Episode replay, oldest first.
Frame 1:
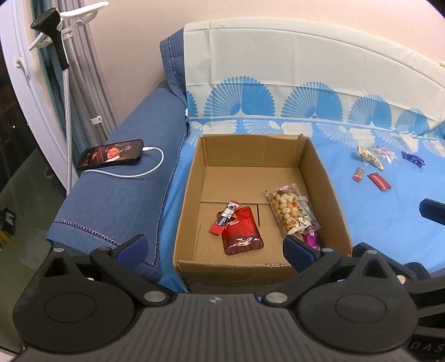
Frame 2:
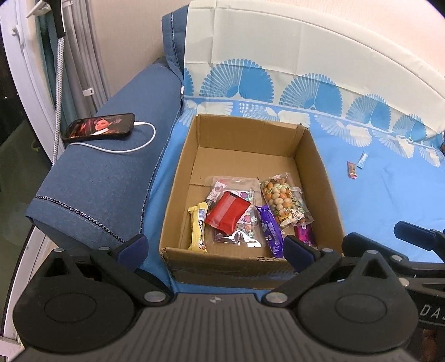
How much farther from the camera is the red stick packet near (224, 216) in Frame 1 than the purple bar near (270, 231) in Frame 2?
7.9 centimeters
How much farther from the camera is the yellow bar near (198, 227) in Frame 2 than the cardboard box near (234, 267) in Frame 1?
8.5 centimeters
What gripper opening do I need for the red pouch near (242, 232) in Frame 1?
~7.6 centimeters
